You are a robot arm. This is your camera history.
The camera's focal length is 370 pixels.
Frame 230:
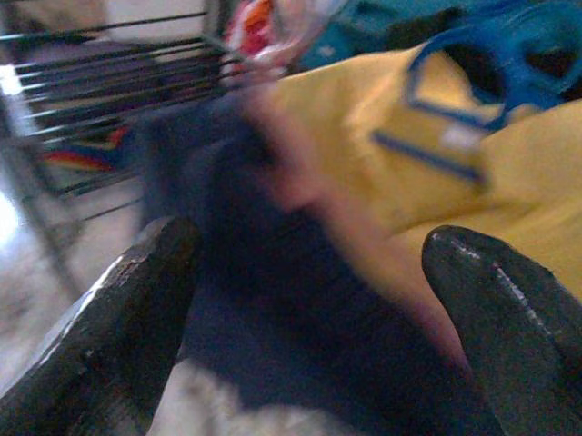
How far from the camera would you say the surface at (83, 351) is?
5.6 centimetres
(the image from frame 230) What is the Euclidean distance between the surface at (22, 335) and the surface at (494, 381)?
106.2 centimetres
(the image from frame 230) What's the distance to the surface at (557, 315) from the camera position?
6.1 centimetres
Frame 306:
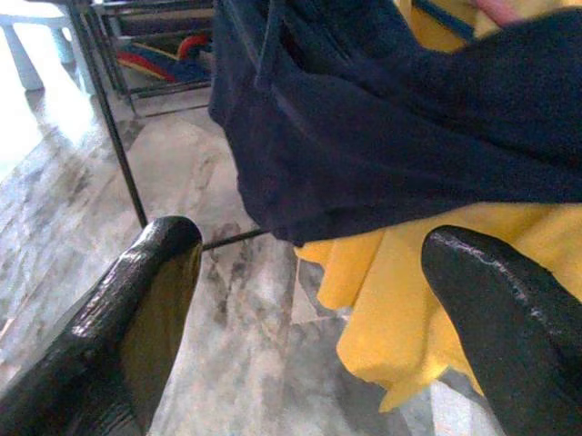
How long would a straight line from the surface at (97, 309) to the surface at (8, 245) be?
110.1 centimetres
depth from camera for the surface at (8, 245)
92.1 centimetres
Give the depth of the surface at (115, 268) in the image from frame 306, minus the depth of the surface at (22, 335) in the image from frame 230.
-78.7 centimetres
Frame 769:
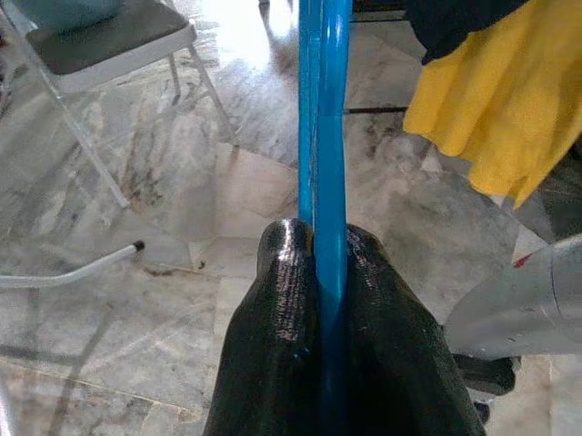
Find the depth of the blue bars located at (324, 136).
7.9 centimetres
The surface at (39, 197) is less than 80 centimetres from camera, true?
nope
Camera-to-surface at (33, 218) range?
107.9 centimetres
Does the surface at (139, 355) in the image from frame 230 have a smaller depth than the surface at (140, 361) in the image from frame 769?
yep
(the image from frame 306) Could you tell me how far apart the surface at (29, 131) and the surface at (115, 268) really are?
145.8 centimetres
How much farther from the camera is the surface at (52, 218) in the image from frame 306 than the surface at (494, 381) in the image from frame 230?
90.6 centimetres
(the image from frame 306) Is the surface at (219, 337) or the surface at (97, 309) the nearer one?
the surface at (97, 309)
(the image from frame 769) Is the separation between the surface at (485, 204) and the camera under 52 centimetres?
nope
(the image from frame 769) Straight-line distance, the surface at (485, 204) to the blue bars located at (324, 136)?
107.3 centimetres
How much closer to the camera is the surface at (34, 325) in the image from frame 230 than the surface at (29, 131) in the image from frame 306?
34.5 centimetres
